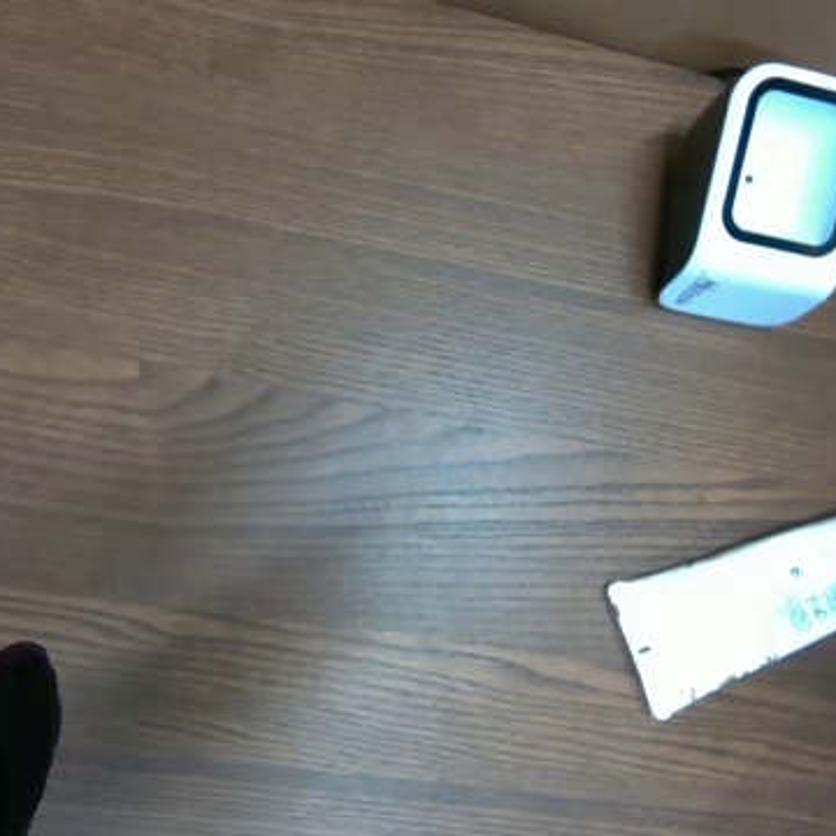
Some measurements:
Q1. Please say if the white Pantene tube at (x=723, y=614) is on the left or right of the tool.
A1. right

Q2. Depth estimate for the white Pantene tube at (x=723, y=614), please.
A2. approximately 431 millimeters

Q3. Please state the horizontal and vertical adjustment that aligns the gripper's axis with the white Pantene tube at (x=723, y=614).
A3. 161 millimeters to the right and 217 millimeters down

